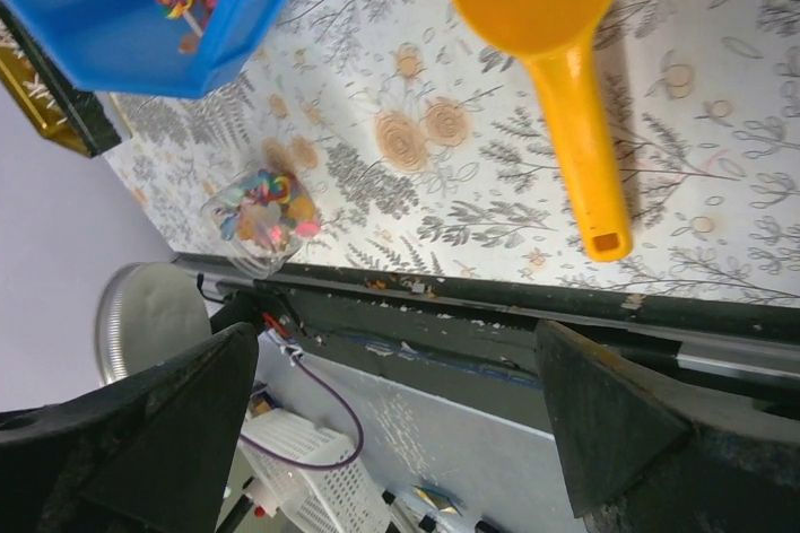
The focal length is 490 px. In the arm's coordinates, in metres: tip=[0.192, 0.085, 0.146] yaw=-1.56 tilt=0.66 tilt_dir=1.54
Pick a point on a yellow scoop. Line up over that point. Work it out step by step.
Yellow scoop: pixel (538, 24)
Where the gripper would land: (553, 157)
Offset right in the image ≈ -0.014 m
Offset up in the image ≈ 0.054 m
Image right, in the arm's axes = (cos(yaw), sin(yaw)) = (cos(-1.56), sin(-1.56)) = (0.011, -1.000)
Image up, in the arm's axes = (-sin(yaw), cos(yaw)) = (1.000, 0.011)
Move = offset right × image right + offset up × image up = -0.014 × (0.011, -1.000) + 0.054 × (1.000, 0.011) = (0.054, 0.015) m
Target = tip + move = (0.192, 0.085) + (0.054, 0.015) = (0.246, 0.100) m
Distance to move = √(0.054² + 0.015²) = 0.056 m
Lined up before moving (within 0.02 m)? 0.056 ≥ 0.02, so no
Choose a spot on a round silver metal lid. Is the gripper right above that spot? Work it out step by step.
Round silver metal lid: pixel (151, 312)
Where the gripper would land: (553, 157)
Offset right in the image ≈ -0.132 m
Offset up in the image ≈ -0.070 m
Image right, in the arm's axes = (cos(yaw), sin(yaw)) = (cos(-1.56), sin(-1.56)) = (0.011, -1.000)
Image up, in the arm's axes = (-sin(yaw), cos(yaw)) = (1.000, 0.011)
Move = offset right × image right + offset up × image up = -0.132 × (0.011, -1.000) + (-0.070) × (1.000, 0.011) = (-0.071, 0.131) m
Target = tip + move = (0.192, 0.085) + (-0.071, 0.131) = (0.121, 0.216) m
Distance to move = √((-0.071)² + 0.131²) = 0.149 m
Lined up (within 0.02 m)? 0.149 ≥ 0.02, so no
